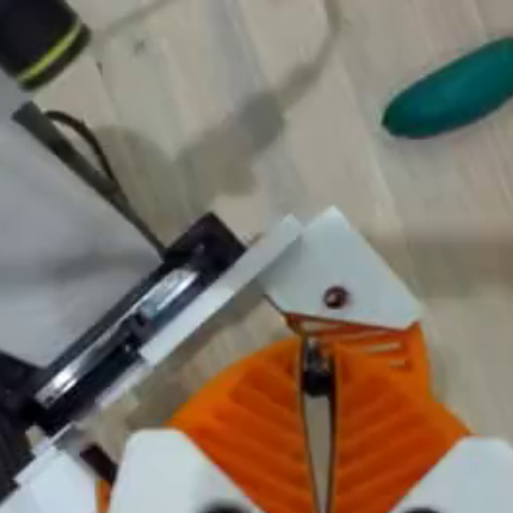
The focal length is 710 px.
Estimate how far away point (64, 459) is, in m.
0.26
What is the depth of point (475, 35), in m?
0.41
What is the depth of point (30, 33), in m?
0.14
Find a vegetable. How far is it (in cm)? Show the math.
Position in the image: (461, 88)
Edge pixels: (447, 63), (478, 121)
Size in the image = √((478 − 447)² + (121 − 63)²) = 66 px
Physical size ≈ 3.6 cm
Distance from the camera = focal length × physical size ÷ size in the image = 710 × 3.6 ÷ 66 = 38.7 cm
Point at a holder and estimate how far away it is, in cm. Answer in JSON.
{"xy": [130, 331], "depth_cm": 24.4}
